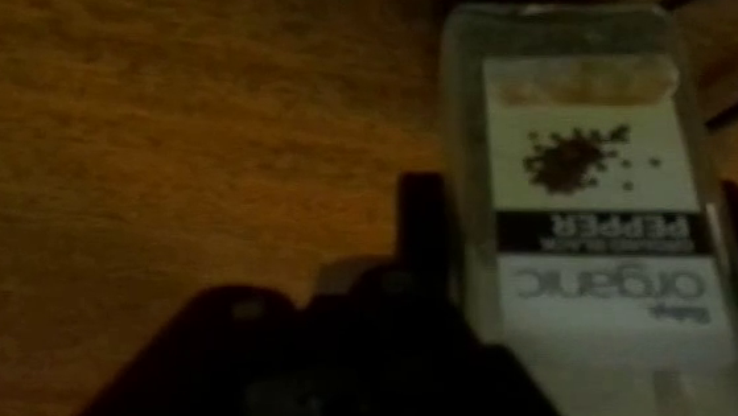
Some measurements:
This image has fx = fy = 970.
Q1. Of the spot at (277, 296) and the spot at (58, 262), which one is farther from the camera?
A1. spot at (58, 262)

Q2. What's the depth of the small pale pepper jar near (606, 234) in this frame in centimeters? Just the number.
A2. 14.1

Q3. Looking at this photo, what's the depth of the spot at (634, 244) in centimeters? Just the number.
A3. 14.0

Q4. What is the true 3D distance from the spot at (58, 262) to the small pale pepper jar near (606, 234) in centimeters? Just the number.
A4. 14.4

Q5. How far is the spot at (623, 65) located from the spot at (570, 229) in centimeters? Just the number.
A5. 3.5

